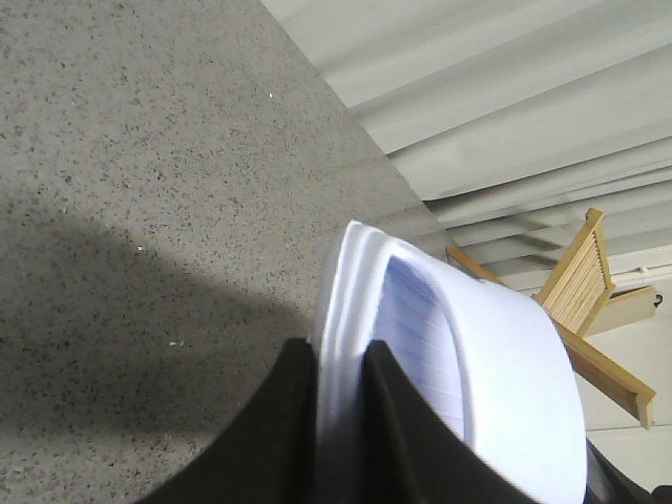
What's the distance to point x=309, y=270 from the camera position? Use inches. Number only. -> 18.6
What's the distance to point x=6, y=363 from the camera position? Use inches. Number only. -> 8.8
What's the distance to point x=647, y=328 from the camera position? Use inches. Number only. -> 61.0
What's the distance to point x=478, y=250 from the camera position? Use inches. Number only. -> 43.4
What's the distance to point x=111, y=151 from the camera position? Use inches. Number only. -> 11.9
